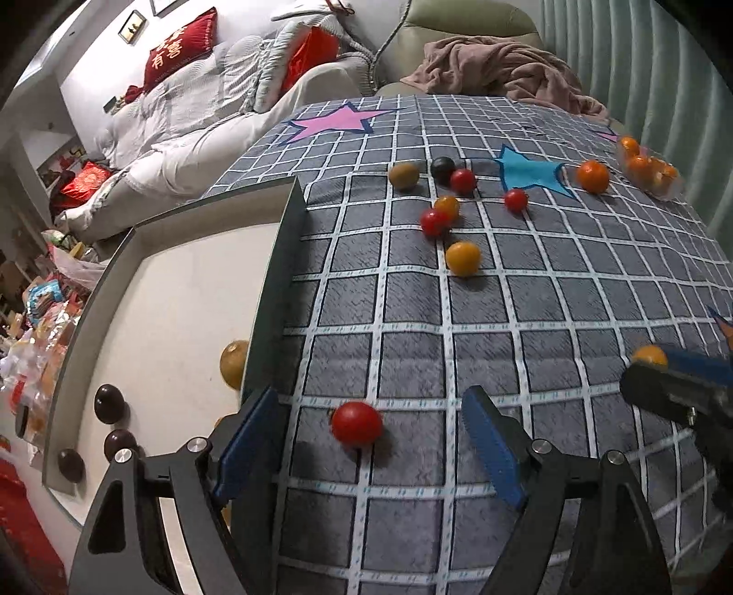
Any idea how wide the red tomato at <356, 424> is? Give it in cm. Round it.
2

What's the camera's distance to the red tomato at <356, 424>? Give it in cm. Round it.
11

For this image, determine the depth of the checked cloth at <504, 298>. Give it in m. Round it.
0.16

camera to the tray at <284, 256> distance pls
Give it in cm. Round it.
18

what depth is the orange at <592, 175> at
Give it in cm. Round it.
20

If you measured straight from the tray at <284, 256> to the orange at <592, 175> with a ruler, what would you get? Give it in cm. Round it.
31

